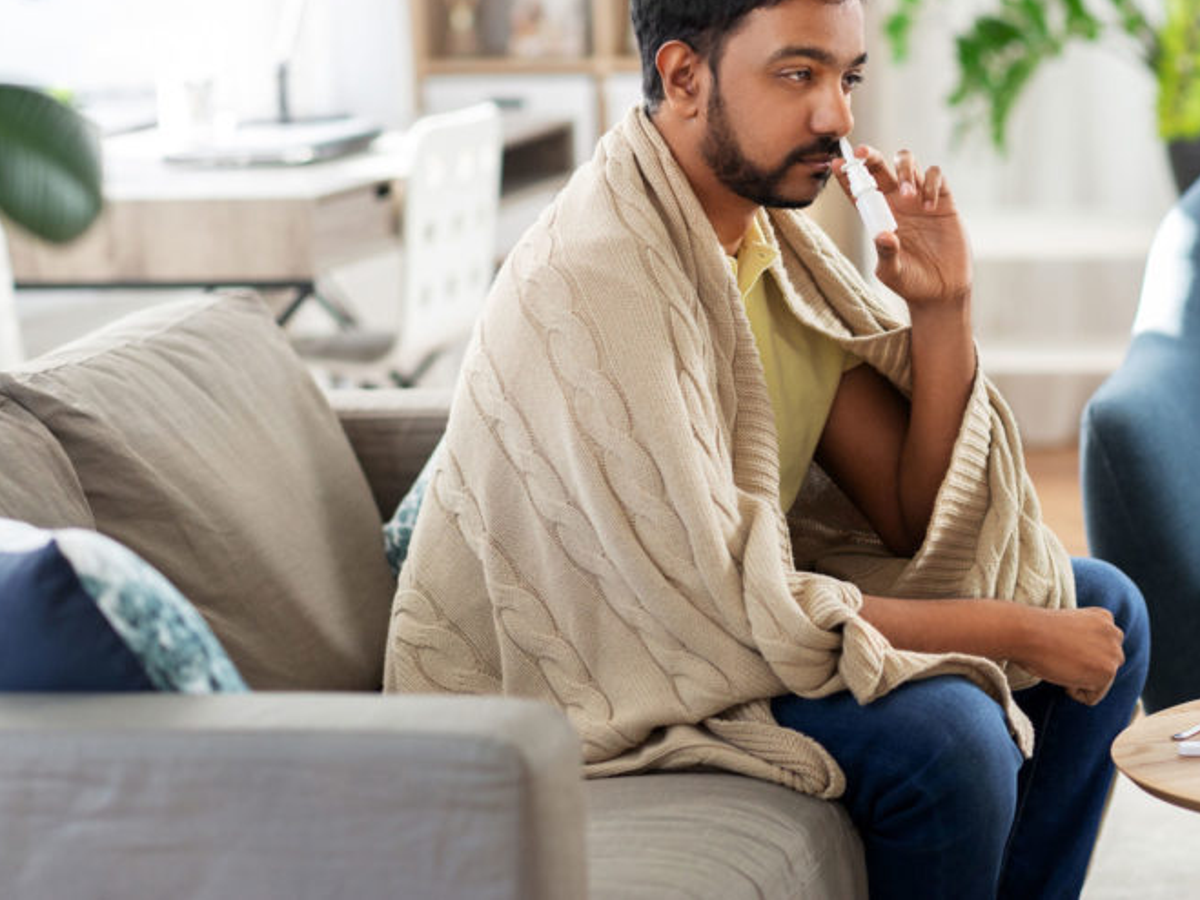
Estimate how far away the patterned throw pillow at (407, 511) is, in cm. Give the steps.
Edges: (428, 457), (392, 575)
Actual size ≈ 10.5 cm
Apparent size = √((428 - 392)² + (575 - 457)²) = 123 px
Focal length ≈ 4400 px
Distance = focal length · actual size / apparent size = 4400 · 10.5 / 123 = 375.6 cm
